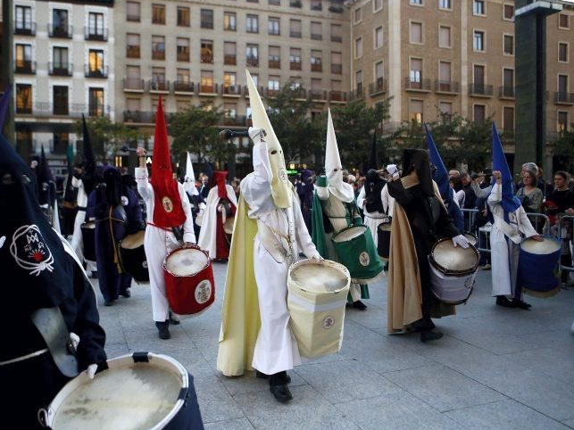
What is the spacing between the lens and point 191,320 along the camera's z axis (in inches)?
256

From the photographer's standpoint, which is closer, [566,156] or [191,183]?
[191,183]

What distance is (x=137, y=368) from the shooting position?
214 cm

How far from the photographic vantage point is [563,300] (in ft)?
25.0

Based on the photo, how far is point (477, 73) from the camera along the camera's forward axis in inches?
1885

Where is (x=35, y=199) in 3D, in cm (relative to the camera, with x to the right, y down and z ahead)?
(-100, -6, 208)

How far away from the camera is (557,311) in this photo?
6.93 meters

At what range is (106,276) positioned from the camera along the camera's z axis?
716 cm

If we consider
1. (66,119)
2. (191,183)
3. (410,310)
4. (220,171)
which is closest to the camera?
(410,310)

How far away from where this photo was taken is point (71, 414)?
192cm

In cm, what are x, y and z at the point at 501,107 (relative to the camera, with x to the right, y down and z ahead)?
(1897, -954, 4839)

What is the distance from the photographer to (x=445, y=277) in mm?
5353

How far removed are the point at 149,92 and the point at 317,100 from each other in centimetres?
1515

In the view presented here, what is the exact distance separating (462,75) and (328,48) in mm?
12576

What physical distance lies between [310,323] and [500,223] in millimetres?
4471

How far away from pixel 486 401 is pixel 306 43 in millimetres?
50031

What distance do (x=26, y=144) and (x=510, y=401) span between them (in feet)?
134

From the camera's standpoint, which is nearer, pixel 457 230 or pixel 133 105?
pixel 457 230

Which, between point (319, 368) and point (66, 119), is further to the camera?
point (66, 119)

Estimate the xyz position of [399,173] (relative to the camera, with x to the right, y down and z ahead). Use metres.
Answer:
(1.44, -0.53, 6.97)

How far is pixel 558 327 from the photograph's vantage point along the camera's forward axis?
614 cm

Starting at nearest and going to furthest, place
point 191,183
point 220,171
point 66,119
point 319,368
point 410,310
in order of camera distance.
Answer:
point 319,368 < point 410,310 < point 220,171 < point 191,183 < point 66,119

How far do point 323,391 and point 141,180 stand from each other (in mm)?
3105
